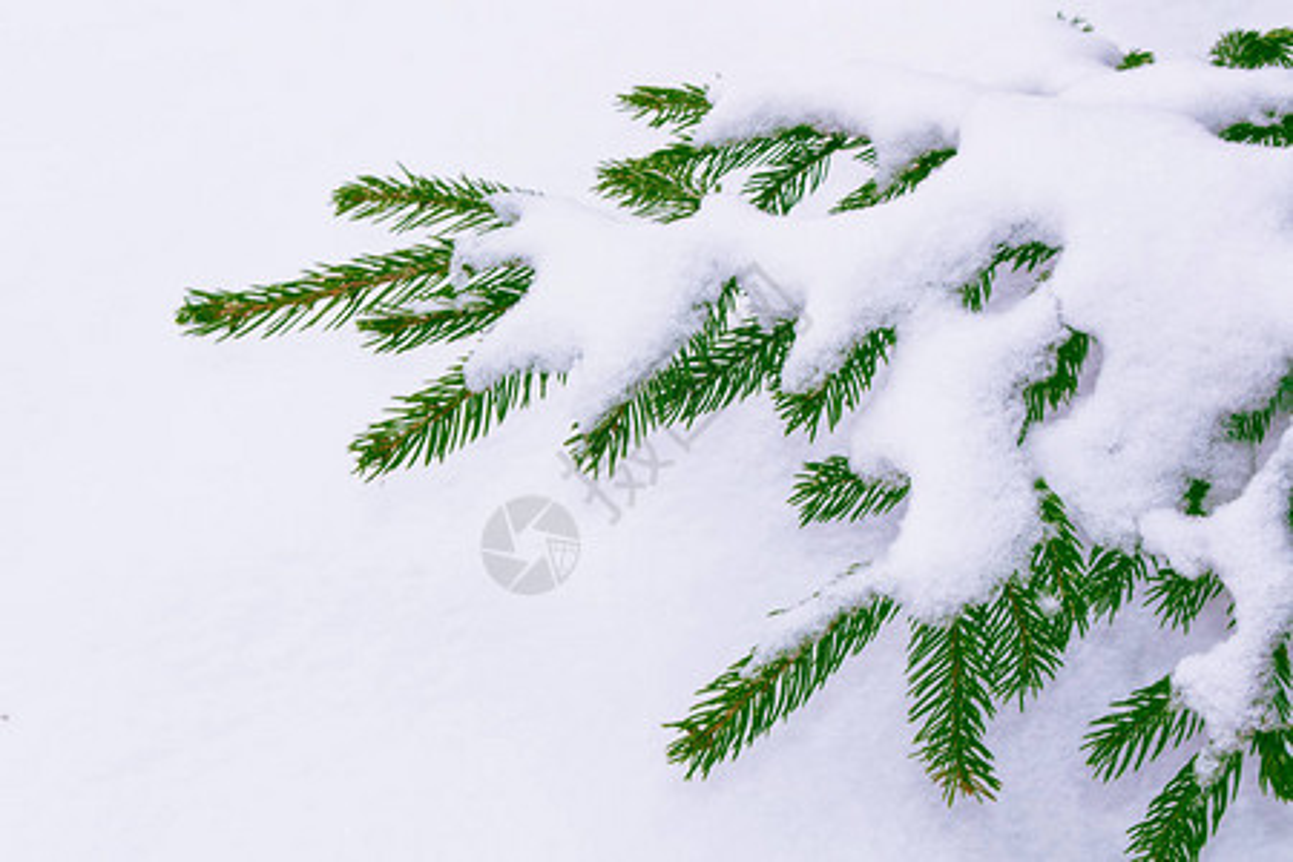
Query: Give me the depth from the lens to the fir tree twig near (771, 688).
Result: 57.3 centimeters
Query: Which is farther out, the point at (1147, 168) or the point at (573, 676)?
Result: The point at (573, 676)
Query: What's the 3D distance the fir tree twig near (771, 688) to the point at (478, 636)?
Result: 28.8 centimeters
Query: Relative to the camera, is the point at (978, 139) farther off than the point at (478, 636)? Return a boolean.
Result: False
